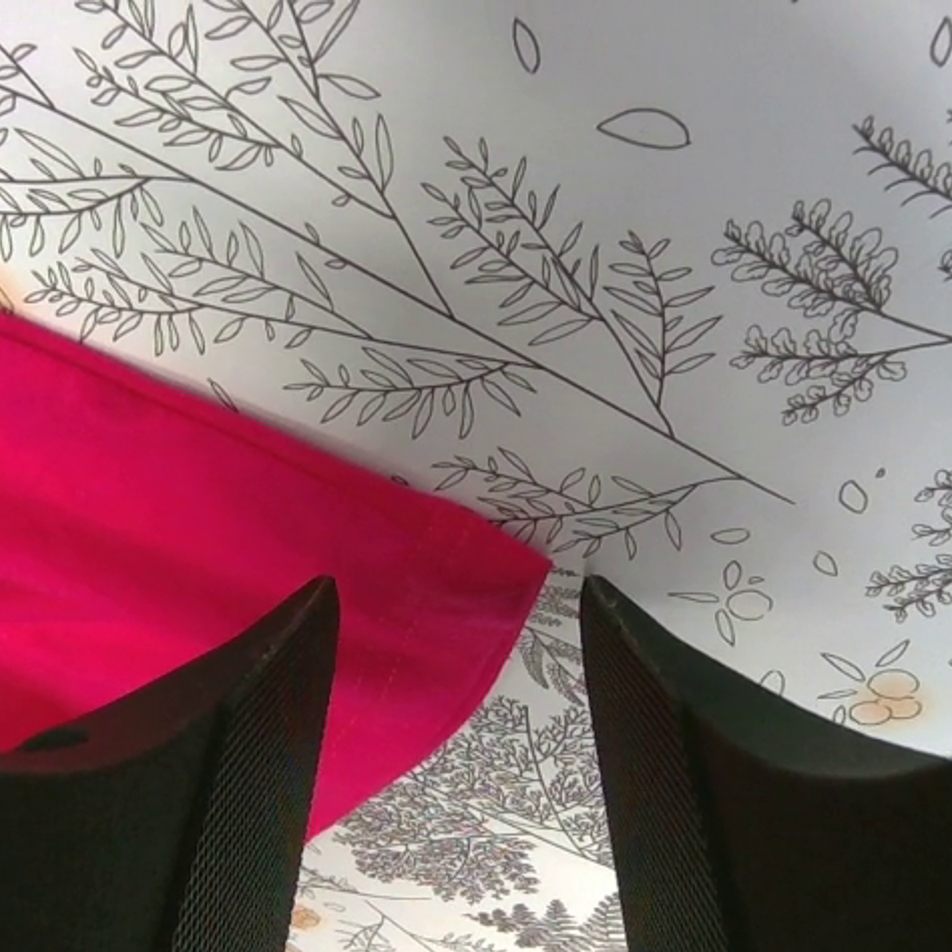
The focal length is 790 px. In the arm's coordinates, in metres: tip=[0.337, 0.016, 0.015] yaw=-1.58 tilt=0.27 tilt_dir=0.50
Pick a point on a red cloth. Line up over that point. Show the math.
Red cloth: at (51, 523)
Where the gripper would land: (459, 583)
Offset right in the image ≈ -0.082 m
Offset up in the image ≈ 0.006 m
Image right, in the arm's axes = (cos(yaw), sin(yaw)) = (cos(-1.58), sin(-1.58)) = (-0.009, -1.000)
Image up, in the arm's axes = (-sin(yaw), cos(yaw)) = (1.000, -0.009)
Move = offset right * image right + offset up * image up = -0.082 * (-0.009, -1.000) + 0.006 * (1.000, -0.009) = (0.007, 0.082) m
New position = tip + move = (0.337, 0.016) + (0.007, 0.082) = (0.344, 0.098) m
Length of the move = sqrt(0.007^2 + 0.082^2) = 0.082 m
Lined up already (within 0.02 m)? 0.082 >= 0.02, so no
